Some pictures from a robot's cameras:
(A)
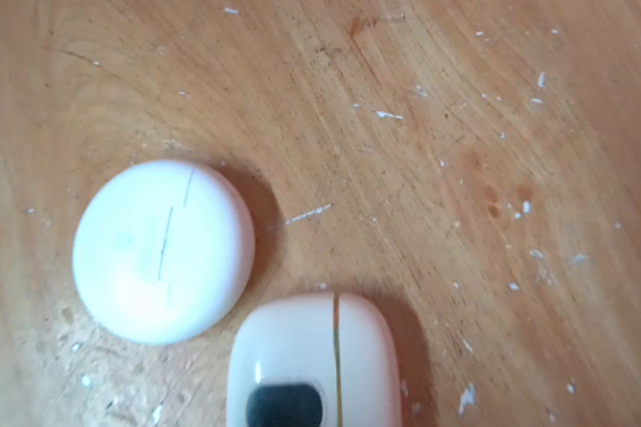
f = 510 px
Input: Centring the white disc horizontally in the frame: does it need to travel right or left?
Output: right
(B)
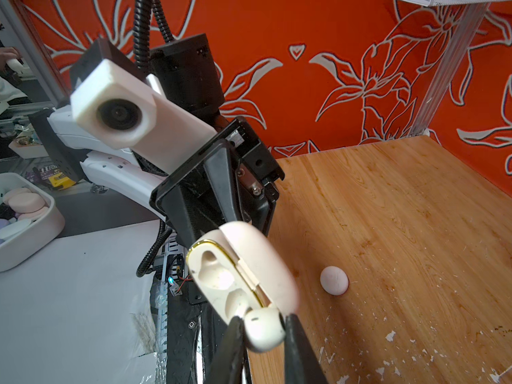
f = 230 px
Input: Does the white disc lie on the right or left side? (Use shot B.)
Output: right
